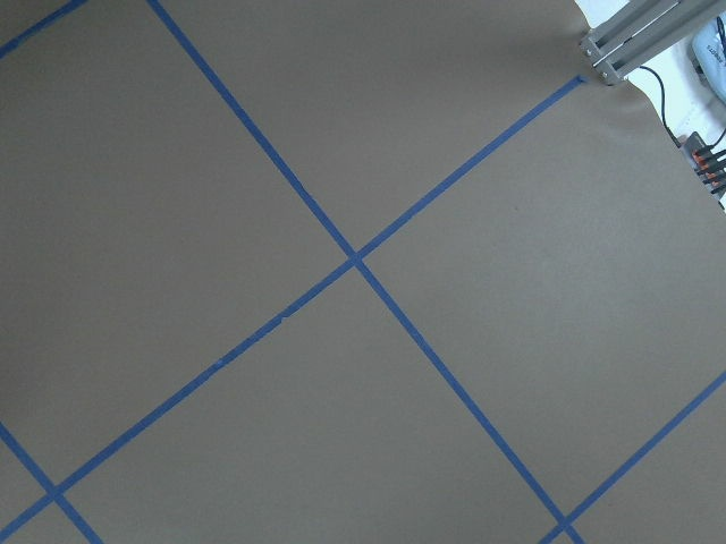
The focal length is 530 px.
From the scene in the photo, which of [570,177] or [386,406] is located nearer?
[386,406]

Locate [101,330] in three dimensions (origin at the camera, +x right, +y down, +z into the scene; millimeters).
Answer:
(-274, 58, 552)

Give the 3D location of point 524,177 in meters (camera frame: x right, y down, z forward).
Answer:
(0.189, -0.115, 0.620)

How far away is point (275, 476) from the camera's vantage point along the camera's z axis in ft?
1.872

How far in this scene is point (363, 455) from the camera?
0.584 metres

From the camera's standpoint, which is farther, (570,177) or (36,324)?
(570,177)

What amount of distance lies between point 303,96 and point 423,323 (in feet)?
0.945

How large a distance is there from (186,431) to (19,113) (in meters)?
0.376

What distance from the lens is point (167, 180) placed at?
22.28 inches

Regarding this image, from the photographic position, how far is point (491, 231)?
2.011 ft

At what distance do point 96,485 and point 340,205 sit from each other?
39.1 centimetres

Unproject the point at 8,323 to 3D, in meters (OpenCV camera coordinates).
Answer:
(-0.364, 0.050, 0.539)

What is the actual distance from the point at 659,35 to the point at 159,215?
1.810 ft

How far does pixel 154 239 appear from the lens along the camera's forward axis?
0.562 m

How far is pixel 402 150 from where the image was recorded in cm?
60.2

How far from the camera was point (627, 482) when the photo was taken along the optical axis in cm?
62.5

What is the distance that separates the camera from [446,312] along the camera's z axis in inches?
23.71

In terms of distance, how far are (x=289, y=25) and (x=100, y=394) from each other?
0.449 m

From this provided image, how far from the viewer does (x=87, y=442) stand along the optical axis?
0.546m

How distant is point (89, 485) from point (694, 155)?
861 mm

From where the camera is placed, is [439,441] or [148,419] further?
[439,441]
